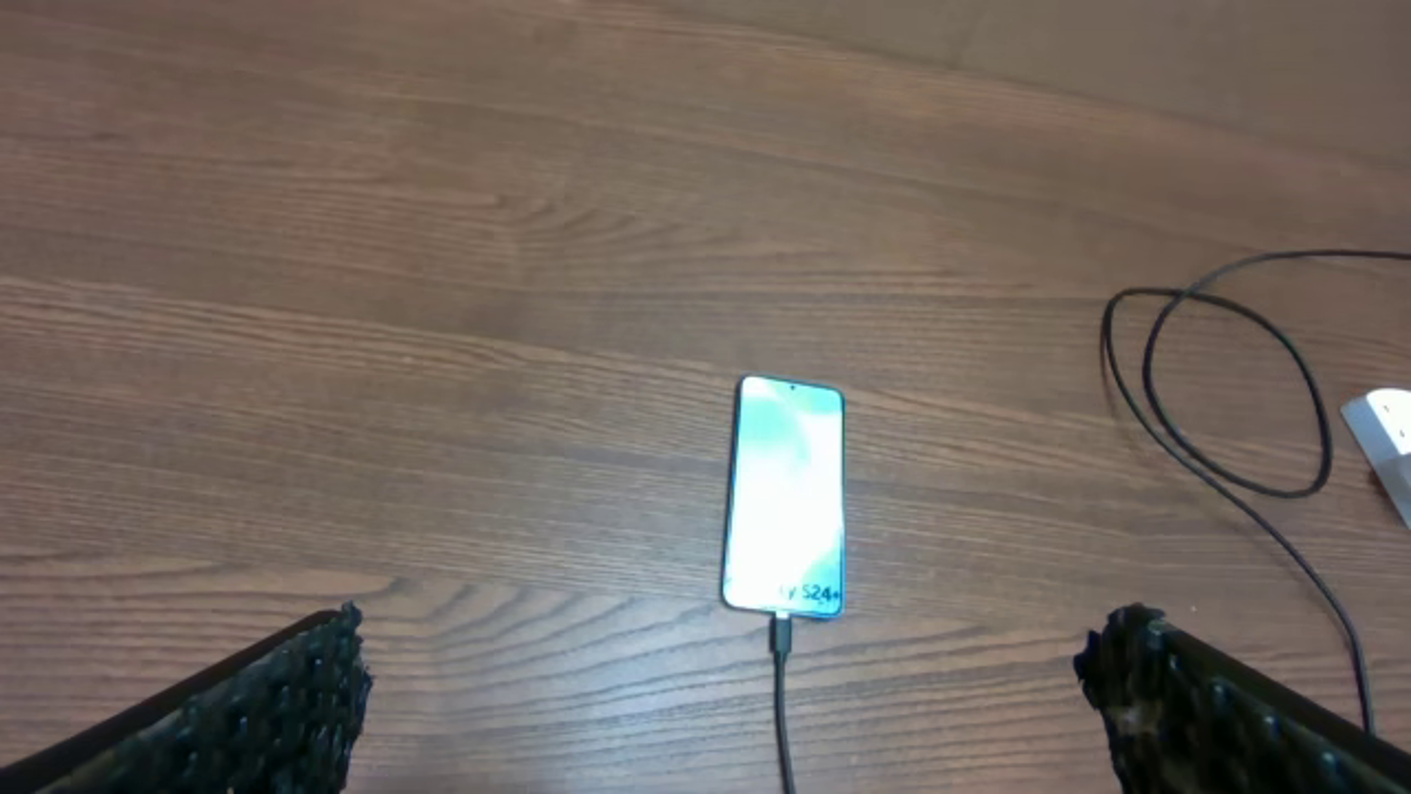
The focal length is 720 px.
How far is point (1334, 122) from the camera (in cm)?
75.0
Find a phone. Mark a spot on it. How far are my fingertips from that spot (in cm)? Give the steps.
Where the fingertips would meet: pixel (700, 651), depth ≈ 9.5 cm
Phone: pixel (781, 576), depth ≈ 44.4 cm
Ahead = object depth - fingertip depth = 44.4 - 9.5 = 34.9 cm
Right of the fingertips ≈ 4.7 cm
Down from the fingertips ≈ 7.7 cm
Total distance = √(ahead² + right² + down²) = √(34.9² + 4.7² + 7.7²) = 36.0 cm
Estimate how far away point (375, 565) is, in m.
0.406
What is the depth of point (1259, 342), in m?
0.623
